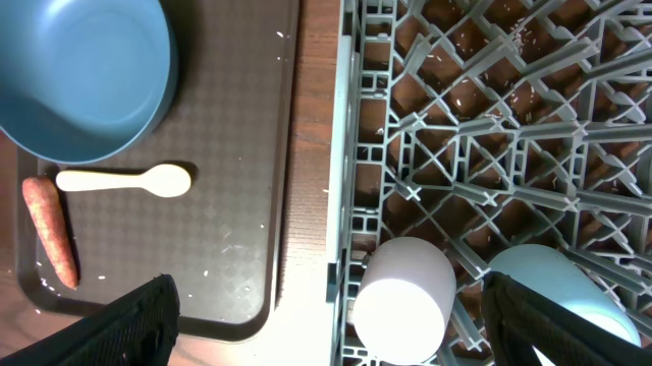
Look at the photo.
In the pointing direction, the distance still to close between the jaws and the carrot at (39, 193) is twenty-three centimetres.
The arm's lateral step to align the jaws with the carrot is thirty centimetres left.
